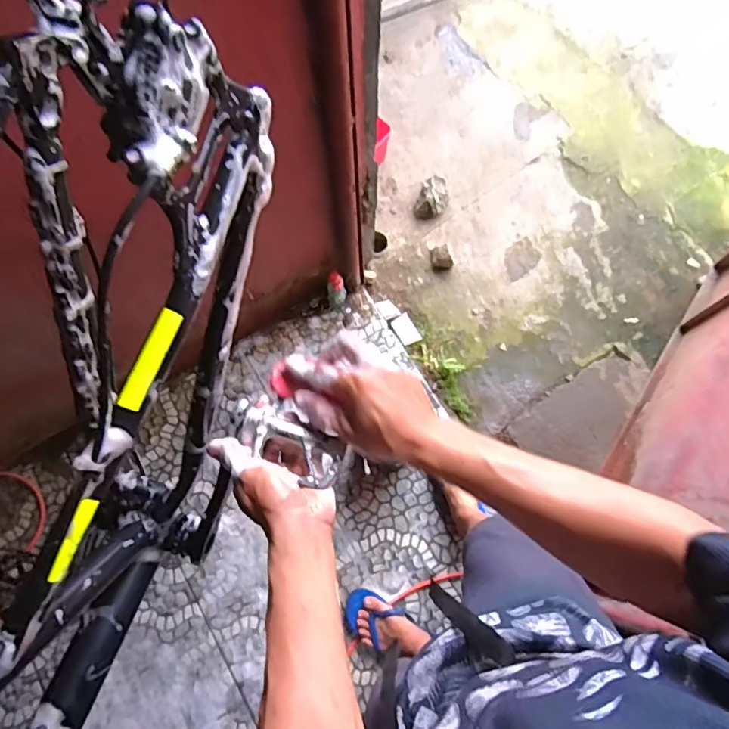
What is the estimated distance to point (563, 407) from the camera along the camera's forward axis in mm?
1447

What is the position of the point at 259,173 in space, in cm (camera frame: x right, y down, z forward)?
(-7.0, -12.7, 34.5)

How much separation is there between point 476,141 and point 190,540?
1602 millimetres

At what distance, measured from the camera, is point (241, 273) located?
1.278 ft

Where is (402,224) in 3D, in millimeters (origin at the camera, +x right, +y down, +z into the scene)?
(120, -438, 1631)

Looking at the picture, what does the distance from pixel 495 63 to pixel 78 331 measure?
1834mm

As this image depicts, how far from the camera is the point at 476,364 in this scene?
1.495 meters

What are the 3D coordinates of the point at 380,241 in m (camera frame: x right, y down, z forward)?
(0.048, -0.382, 1.613)

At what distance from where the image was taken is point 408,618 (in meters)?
1.260

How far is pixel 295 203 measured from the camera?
1228 millimetres

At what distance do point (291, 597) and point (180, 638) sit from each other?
1052 millimetres

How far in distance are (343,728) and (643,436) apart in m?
1.115

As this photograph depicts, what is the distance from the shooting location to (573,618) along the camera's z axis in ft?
1.808

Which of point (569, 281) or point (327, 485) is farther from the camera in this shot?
point (569, 281)

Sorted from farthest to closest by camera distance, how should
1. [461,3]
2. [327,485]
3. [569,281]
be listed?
[461,3] → [569,281] → [327,485]

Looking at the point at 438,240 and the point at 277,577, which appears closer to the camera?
the point at 277,577

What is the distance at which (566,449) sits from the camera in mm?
1413

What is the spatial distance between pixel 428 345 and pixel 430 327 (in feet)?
0.193

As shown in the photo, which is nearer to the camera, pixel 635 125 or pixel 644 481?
pixel 644 481

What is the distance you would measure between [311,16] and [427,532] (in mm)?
1121

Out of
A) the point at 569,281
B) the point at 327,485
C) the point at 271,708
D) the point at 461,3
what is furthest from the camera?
the point at 461,3

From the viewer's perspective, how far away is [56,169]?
1.248 feet

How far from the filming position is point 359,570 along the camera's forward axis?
4.292 feet
